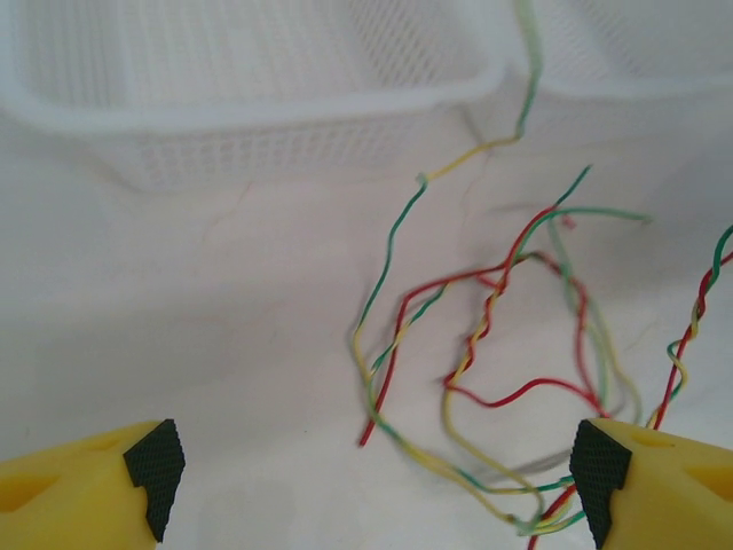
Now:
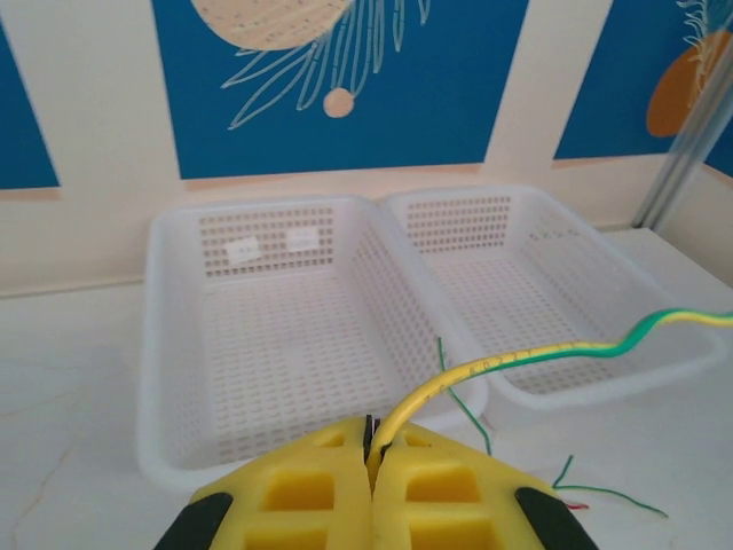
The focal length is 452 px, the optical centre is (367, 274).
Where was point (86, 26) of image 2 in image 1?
out of view
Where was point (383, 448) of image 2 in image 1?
on the gripper
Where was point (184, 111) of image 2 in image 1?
out of view
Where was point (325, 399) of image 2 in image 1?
[285, 97]
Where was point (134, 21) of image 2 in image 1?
out of view
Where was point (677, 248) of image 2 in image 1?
out of view
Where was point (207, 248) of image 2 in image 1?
out of view
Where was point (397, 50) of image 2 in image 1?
out of view
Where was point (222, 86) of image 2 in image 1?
out of view
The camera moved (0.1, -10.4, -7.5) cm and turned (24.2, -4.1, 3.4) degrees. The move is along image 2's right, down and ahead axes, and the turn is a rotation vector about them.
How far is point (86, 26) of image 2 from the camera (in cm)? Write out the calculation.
Same point in image 1: out of view, so can't triangulate
Depth by eye ≈ 41.1 cm
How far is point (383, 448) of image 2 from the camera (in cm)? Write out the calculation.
Same point in image 1: it moves with the camera, so can't triangulate
Depth by eye ≈ 7.7 cm
